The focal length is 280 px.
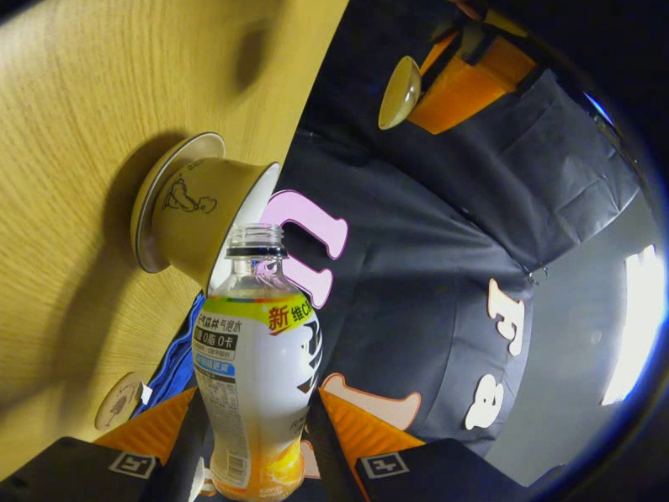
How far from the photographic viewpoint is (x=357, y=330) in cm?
67.9

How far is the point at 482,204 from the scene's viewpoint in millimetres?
1003

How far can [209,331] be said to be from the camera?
89 mm

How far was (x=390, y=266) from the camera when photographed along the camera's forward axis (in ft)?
2.490

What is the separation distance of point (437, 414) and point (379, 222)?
28.10 inches

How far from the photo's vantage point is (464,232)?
88.6 centimetres

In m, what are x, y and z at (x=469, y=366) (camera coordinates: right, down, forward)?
(0.482, 0.407, 0.743)

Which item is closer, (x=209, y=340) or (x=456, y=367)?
(x=209, y=340)

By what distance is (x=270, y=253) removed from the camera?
108 millimetres

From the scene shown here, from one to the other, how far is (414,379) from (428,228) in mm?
521

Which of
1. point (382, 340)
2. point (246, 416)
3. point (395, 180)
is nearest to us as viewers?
point (246, 416)

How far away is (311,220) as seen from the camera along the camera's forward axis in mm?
759

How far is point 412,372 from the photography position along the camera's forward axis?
68.2 centimetres

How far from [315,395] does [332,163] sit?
0.811 metres

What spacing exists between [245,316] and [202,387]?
46mm

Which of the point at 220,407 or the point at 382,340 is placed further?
the point at 382,340

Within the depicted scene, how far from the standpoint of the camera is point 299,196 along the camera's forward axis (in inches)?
29.98

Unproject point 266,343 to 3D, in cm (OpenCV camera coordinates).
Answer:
(-2.4, 3.8, 9.0)

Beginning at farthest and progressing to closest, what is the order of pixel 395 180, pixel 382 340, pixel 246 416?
1. pixel 395 180
2. pixel 382 340
3. pixel 246 416

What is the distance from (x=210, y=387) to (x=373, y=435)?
0.234ft

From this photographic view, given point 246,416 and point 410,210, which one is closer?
point 246,416

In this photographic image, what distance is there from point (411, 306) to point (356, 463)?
28.45 inches

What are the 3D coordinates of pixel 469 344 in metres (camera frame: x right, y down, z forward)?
(0.472, 0.325, 0.762)
